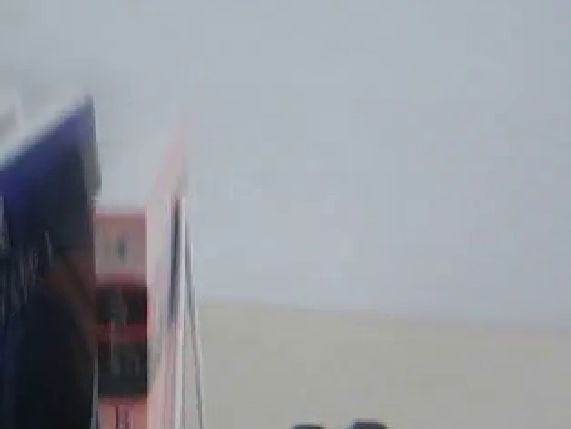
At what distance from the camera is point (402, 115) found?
0.642m

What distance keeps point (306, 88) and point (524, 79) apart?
0.504ft

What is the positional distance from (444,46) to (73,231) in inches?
12.95

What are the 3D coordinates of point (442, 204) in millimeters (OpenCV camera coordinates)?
(117, -8, 661)

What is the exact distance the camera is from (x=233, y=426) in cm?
56.3

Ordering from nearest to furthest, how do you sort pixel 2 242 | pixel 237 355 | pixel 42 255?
pixel 2 242
pixel 42 255
pixel 237 355

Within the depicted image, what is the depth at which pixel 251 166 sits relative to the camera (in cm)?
67.0

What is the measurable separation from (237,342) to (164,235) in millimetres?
355

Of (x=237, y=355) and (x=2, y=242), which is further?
(x=237, y=355)

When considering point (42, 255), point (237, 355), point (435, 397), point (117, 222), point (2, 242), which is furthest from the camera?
point (237, 355)

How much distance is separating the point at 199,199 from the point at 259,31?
0.442ft

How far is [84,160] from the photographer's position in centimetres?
40.3

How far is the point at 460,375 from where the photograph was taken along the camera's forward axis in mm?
627

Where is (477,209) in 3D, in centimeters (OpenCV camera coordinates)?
(14.3, -0.3, 65.9)

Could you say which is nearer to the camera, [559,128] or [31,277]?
[31,277]

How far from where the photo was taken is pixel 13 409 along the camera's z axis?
0.334 meters

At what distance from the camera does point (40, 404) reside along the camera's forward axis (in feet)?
1.176

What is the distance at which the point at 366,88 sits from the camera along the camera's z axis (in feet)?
2.095

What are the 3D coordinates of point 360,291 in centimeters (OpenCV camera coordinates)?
(5.9, 6.0, 69.3)

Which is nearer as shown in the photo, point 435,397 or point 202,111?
point 435,397

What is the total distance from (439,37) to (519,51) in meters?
0.056

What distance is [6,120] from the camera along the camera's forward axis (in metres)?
0.398

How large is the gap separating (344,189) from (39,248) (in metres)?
0.343
